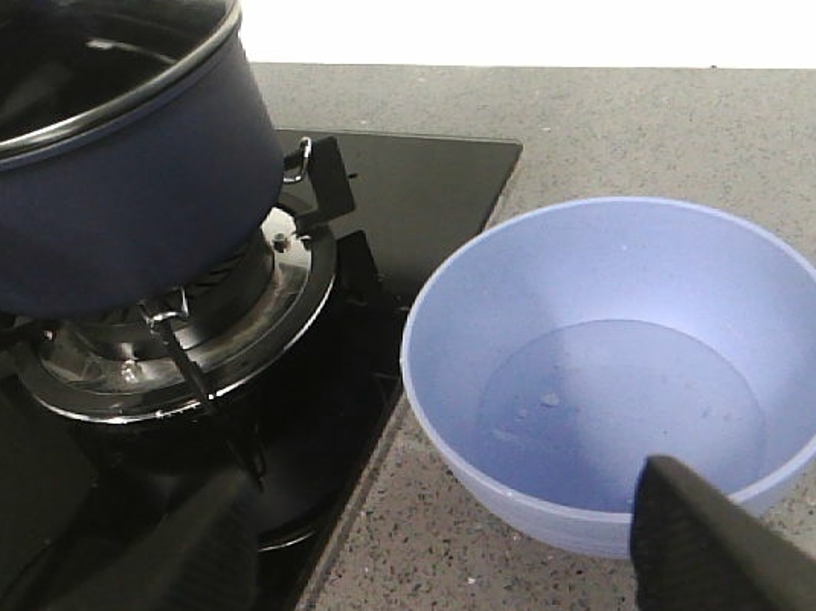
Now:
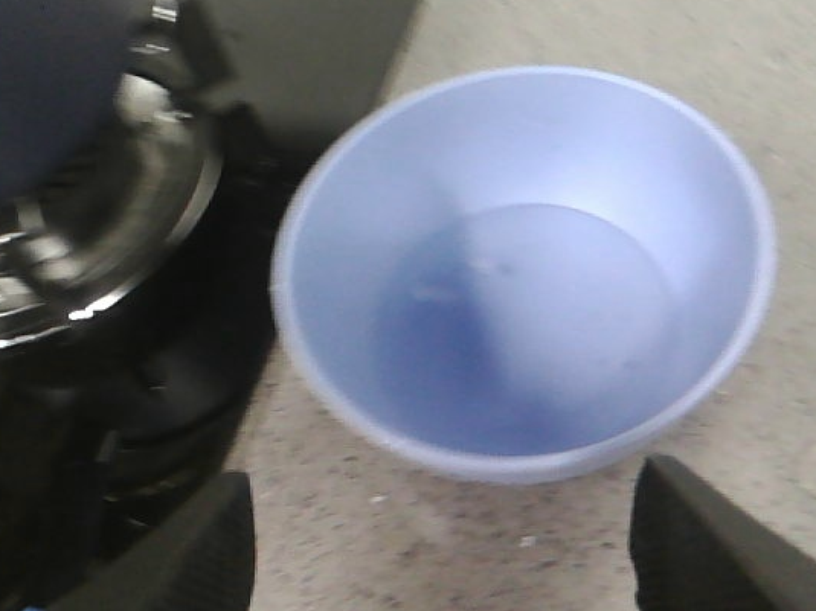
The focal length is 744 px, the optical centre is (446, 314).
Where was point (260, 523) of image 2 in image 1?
[358, 596]
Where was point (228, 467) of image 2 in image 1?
[330, 542]
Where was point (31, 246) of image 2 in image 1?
[173, 334]
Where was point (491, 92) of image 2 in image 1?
[593, 216]
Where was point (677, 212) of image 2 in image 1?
[763, 324]
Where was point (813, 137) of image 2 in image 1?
out of view
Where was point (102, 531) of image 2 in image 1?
hidden
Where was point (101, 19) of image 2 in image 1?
[265, 148]
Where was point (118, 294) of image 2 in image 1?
[241, 382]
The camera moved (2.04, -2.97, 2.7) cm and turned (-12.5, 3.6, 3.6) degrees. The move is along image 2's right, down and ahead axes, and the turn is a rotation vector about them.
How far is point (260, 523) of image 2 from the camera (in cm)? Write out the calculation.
In image 1: (358, 596)
Lens distortion: small
Corrected for the turn = (358, 596) rotated by (12.5, -3.6, -3.6) degrees = (329, 430)
Parallax in y = 430 - 523 = -93 px
Pixels from centre = 430 - 314 = 116 px
Depth = (focal length · move down - pixels from centre · move ahead) / parallax = (744 · (-2.97) - 116 · 2.7) / (-93) = (-2209.68 - 313.2) / (-93) = -2522.88 / (-93) = 27.1 cm
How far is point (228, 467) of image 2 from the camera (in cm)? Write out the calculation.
In image 1: (330, 542)
Lens distortion: small
Corrected for the turn = (330, 542) rotated by (12.5, -3.6, -3.6) degrees = (297, 383)
Parallax in y = 383 - 467 = -84 px
Pixels from centre = 383 - 314 = 69 px
Depth = (focal length · move down - pixels from centre · move ahead) / parallax = (744 · (-2.97) - 69 · 2.7) / (-84) = (-2209.68 - 186.3) / (-84) = -2395.98 / (-84) = 28.5 cm
